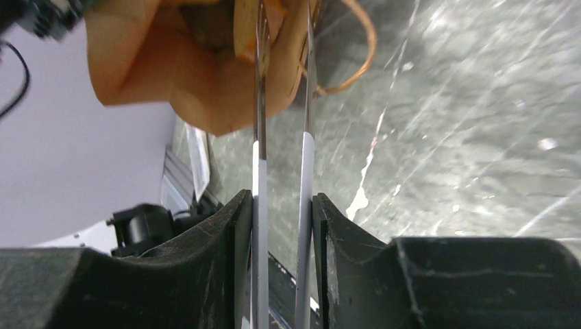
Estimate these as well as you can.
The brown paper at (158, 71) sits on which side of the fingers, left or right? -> To bring the tool in line with the brown paper at (158, 71), nudge it left.
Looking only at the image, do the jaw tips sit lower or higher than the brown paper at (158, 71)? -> The jaw tips are lower in the image.
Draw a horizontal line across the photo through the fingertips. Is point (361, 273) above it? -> No.
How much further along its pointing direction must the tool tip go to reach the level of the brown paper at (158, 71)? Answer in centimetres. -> The approach depth from the fingertips to the brown paper at (158, 71) is about 19.6 centimetres.
